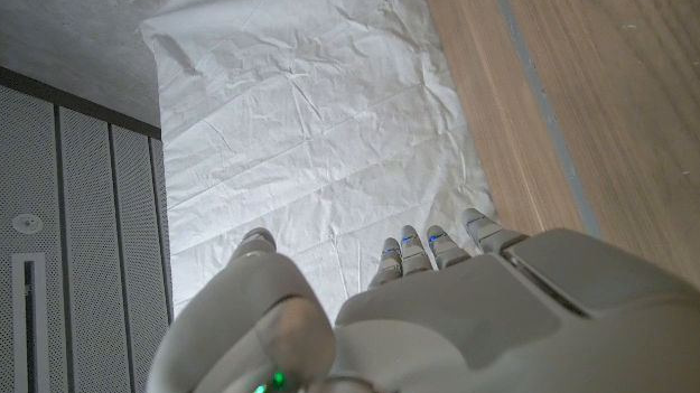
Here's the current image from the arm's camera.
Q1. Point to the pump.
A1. I can't see the pump here.

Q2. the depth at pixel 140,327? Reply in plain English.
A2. The camera depth at pixel 140,327 is 118.4 cm.

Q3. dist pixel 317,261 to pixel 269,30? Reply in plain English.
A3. As the crow flies, pixel 317,261 to pixel 269,30 is 60.4 cm.

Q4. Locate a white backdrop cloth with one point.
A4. 316,130

